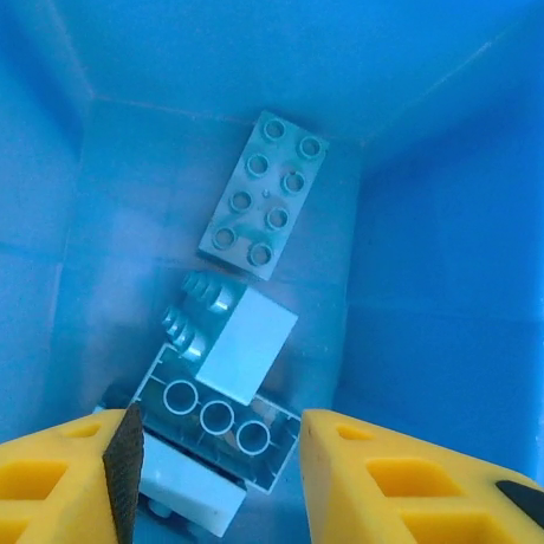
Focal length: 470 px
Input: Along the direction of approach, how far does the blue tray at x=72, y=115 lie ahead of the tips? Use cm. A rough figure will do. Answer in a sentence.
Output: The forward distance from the fingertips along the gripper's axis to the blue tray at x=72, y=115 is 12 cm.
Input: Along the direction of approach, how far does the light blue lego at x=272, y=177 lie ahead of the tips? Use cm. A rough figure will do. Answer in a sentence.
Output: The forward distance from the fingertips along the gripper's axis to the light blue lego at x=272, y=177 is 12 cm.
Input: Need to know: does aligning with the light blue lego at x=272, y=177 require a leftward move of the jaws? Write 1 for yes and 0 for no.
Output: 0
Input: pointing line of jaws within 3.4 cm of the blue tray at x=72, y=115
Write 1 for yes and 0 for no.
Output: 0
